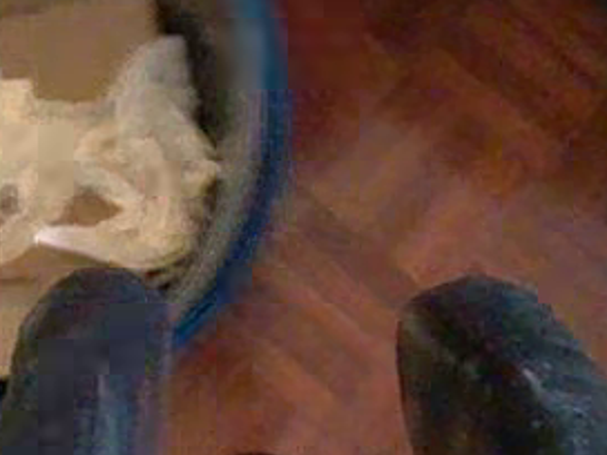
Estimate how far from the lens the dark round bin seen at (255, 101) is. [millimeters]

404mm

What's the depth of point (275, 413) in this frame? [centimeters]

61.6cm

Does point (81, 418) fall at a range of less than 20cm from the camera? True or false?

true

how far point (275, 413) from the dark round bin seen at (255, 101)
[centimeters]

28.0cm

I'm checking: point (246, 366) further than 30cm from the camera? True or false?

true

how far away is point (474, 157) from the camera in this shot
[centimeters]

65.7cm

